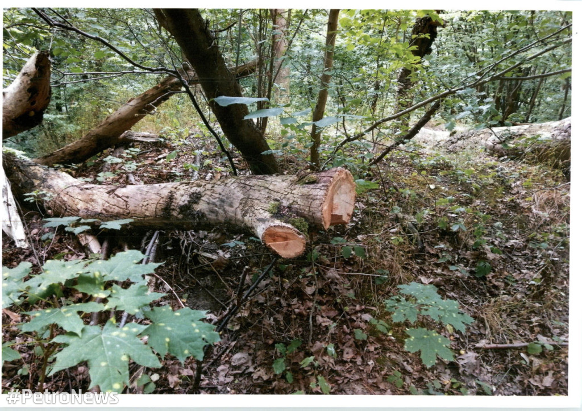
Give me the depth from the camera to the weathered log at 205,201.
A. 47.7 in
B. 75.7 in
B
